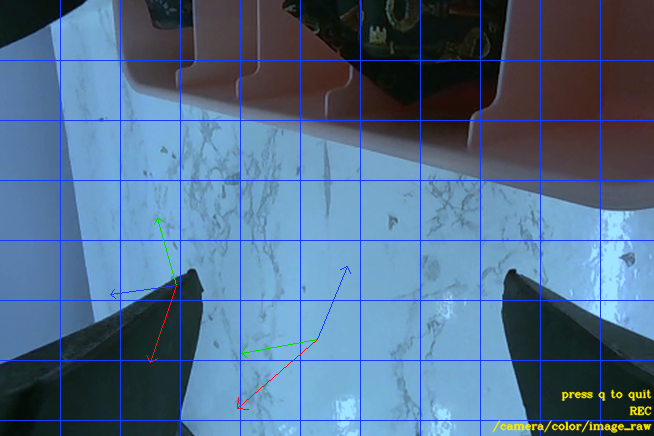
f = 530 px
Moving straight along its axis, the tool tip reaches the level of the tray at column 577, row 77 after 2.2 inches.
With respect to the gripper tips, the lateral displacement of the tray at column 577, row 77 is 2.8 inches to the right.
